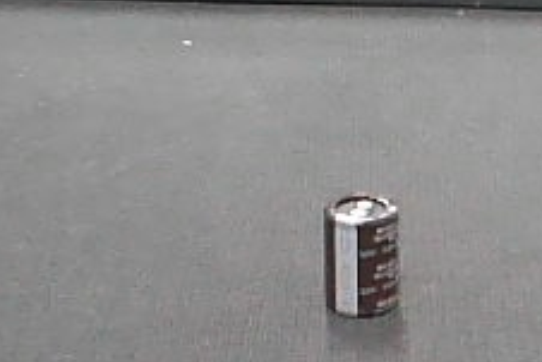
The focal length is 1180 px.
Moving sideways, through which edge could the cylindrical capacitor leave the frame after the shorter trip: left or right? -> right
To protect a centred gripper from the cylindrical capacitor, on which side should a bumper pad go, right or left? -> right
